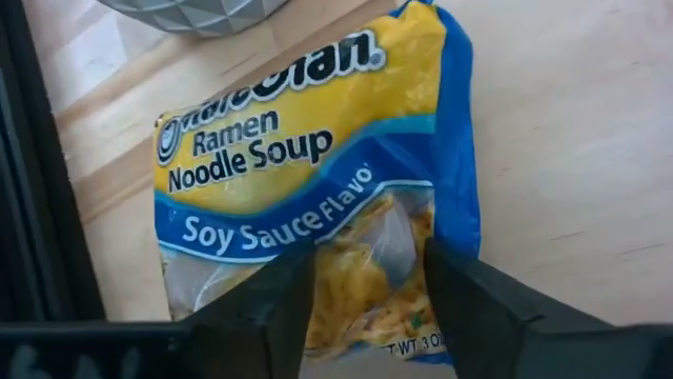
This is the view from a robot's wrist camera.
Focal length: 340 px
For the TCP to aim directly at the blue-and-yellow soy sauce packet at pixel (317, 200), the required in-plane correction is 2 centimeters left and 2 centimeters up.
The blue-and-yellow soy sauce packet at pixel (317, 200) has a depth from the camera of 10 centimeters.
